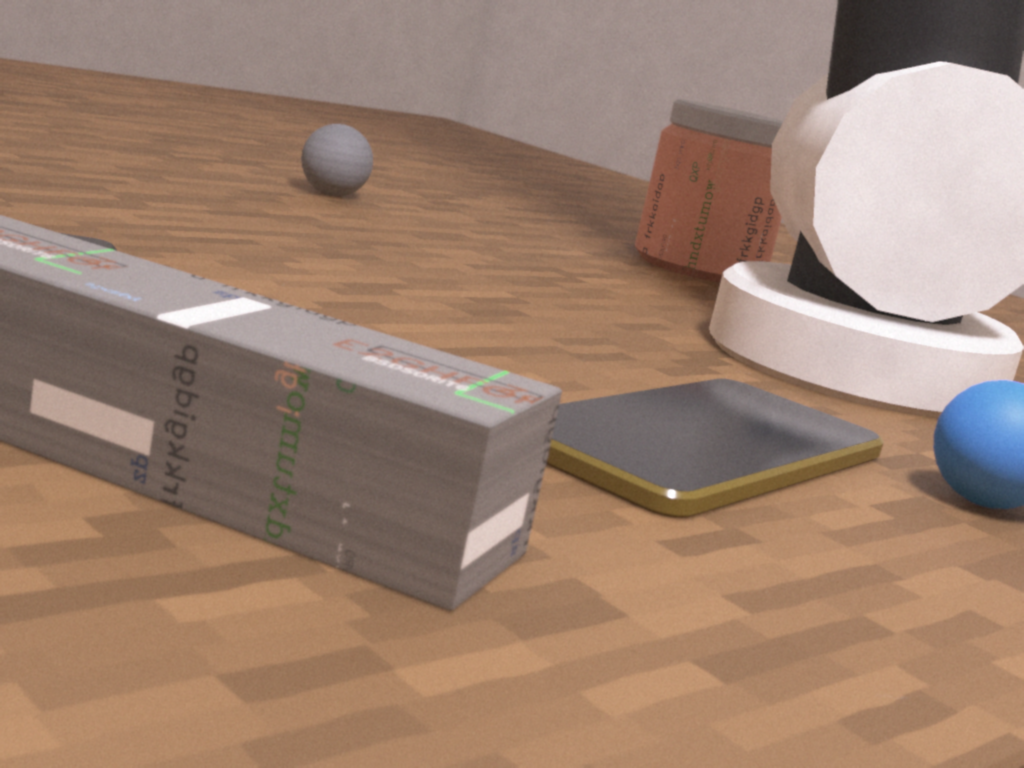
Question: At what distance from the camera does the jar at (x=710, y=192) appear?
Answer: 77.5 centimetres

Question: As seen in the photo, which lies farther from the camera: the spot at pixel (x=373, y=395) or the phone at (x=701, y=445)?
Answer: the phone at (x=701, y=445)

Question: If I'm looking through this camera, how far away is the ball at (x=337, y=160)?
Answer: 78.3 centimetres

